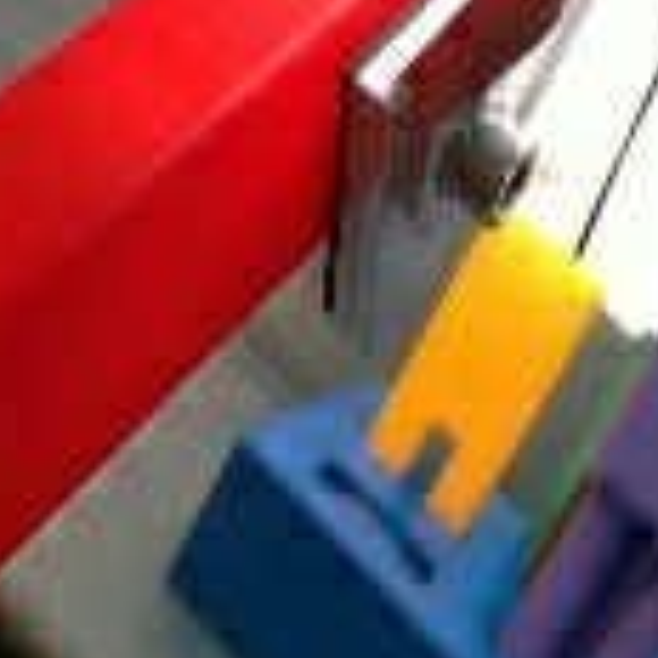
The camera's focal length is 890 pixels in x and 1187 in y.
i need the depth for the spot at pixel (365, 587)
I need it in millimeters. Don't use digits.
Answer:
Two hundred ninety millimetres.
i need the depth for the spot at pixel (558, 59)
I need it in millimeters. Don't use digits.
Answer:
Six hundred fifty-three millimetres.
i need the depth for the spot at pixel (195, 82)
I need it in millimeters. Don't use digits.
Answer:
One hundred five millimetres.
